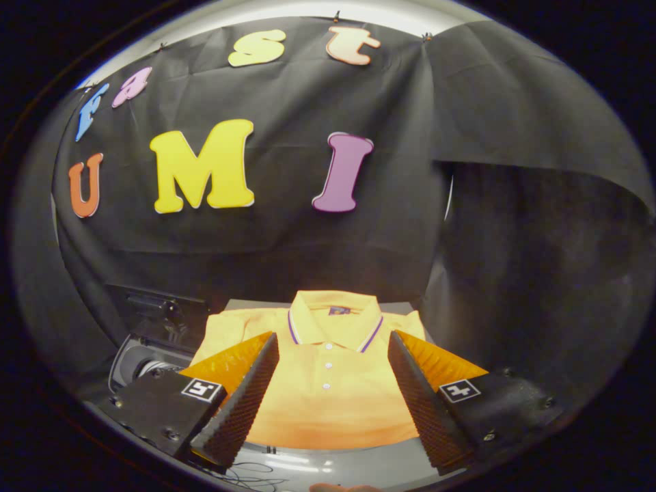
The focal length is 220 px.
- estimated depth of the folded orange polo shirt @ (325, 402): 19 cm
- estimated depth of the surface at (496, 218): 43 cm
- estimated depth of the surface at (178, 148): 50 cm
